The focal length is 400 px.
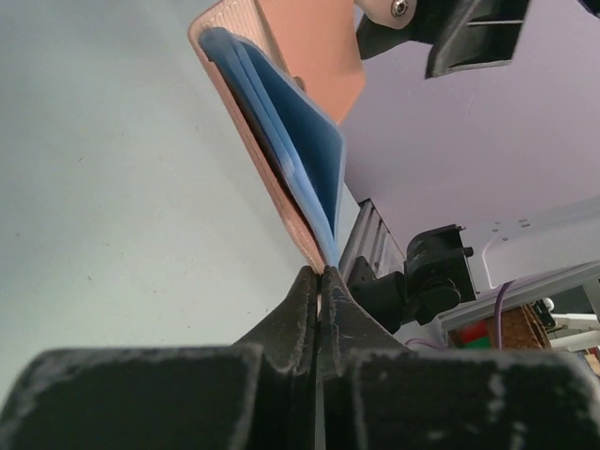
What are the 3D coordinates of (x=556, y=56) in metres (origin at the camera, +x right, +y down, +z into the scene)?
(0.395, -0.260, 0.593)

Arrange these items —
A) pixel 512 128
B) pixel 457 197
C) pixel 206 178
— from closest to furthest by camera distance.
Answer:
1. pixel 206 178
2. pixel 512 128
3. pixel 457 197

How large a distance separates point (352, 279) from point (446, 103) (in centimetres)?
36.0

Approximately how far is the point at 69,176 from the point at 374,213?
1.891 feet

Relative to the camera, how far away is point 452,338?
80.8cm

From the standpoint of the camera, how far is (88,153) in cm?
27.1

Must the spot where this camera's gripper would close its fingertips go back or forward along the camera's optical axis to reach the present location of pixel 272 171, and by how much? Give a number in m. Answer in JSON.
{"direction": "back", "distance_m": 0.037}

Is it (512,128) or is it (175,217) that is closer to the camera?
(175,217)

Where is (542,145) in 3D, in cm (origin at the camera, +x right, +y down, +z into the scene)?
(40.7, -13.3, 64.9)

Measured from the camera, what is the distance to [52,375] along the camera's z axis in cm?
3.4

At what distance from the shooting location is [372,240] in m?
0.675

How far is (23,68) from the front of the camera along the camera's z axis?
259 mm

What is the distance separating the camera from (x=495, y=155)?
0.675 metres

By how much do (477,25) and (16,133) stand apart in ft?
0.863

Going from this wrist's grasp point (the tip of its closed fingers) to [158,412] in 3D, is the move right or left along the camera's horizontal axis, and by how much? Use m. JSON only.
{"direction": "left", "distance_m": 0.018}

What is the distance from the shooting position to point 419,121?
2.256ft

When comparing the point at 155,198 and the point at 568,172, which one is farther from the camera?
the point at 568,172

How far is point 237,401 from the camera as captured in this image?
31 millimetres

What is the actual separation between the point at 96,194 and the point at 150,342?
9.9 cm

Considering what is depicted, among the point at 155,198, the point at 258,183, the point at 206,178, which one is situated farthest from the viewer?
the point at 258,183

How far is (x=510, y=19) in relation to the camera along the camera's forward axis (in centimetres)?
22.6

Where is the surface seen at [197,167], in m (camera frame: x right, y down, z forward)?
(-0.090, -0.051, 0.364)

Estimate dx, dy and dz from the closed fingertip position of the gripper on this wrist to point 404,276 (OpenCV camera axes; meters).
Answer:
(0.115, 0.041, 0.315)

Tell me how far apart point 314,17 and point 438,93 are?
0.560 meters

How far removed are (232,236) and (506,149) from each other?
533mm

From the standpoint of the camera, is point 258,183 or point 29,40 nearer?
point 29,40

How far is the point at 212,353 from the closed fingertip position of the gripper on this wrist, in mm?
116
